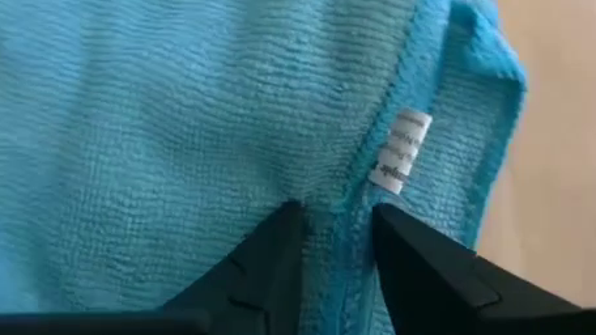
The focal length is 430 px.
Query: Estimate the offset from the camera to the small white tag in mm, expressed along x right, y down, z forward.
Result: (22, -1, 102)
